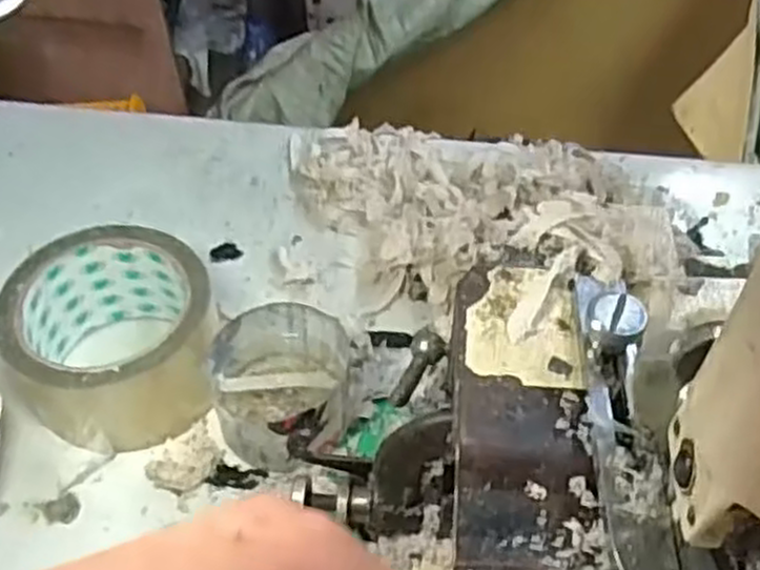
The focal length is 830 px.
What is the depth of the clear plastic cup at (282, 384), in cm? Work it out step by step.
Edges: (280, 302), (280, 470)
Real size ~ 8.4 cm
Size in pixels = 470 - 302 = 168 px
Distance = focal length * real size / size in pixels = 830 * 8.4 / 168 = 41.5 cm
